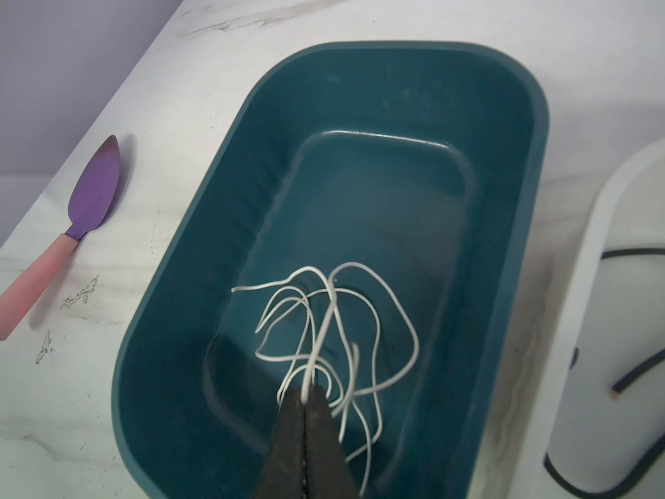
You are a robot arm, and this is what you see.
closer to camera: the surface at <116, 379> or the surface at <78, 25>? surface at <116, 379>
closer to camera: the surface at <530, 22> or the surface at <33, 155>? surface at <530, 22>
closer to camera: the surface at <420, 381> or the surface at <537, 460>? surface at <537, 460>
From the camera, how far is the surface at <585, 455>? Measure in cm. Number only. 14.3
